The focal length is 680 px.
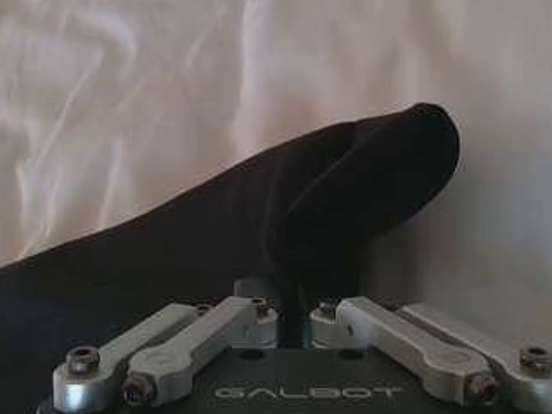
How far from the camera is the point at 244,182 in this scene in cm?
26.5

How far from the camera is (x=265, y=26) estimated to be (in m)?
0.37

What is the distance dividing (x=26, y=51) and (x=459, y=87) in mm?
412

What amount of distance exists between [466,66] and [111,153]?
0.21 meters

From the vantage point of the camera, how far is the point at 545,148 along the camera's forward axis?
0.719 feet

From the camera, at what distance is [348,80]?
297 millimetres

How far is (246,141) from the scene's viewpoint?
31.9 centimetres

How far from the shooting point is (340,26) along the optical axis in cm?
32.6

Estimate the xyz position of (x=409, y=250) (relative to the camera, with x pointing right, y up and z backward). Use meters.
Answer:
(0.044, -0.014, -0.231)

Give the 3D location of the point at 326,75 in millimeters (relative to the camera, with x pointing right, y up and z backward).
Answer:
(23, 61, -310)

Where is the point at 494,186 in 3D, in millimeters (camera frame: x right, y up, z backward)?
(71, 7, -224)

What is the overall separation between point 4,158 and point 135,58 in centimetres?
11.9

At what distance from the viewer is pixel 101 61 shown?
1.521 ft

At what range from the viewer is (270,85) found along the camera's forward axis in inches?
13.13

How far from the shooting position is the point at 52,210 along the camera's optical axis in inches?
15.16

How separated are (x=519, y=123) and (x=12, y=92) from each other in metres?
0.42

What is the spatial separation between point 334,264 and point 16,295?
173 millimetres

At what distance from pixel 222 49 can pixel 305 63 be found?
77mm
